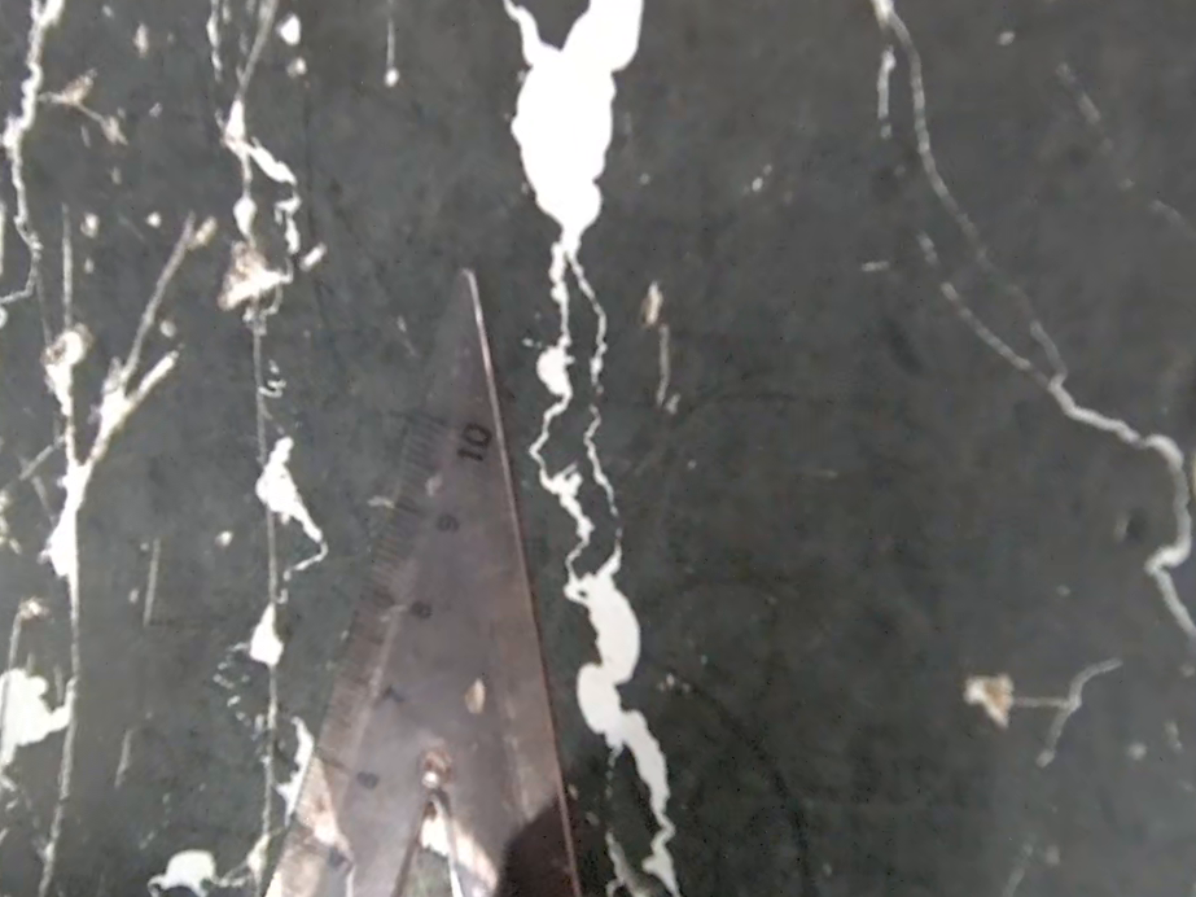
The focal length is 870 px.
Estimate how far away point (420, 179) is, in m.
0.088
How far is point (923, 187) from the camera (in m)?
0.079
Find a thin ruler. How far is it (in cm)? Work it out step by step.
Pixel: (432, 773)
Endpoints: (318, 744), (565, 821)
Span in pixels = √((565 - 318)² + (821 - 744)²) = 259 px
True span ≈ 2.7 cm
Depth = focal length · true span / span in pixels = 870 · 2.7 / 259 = 9.1 cm
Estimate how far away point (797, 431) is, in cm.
8.2
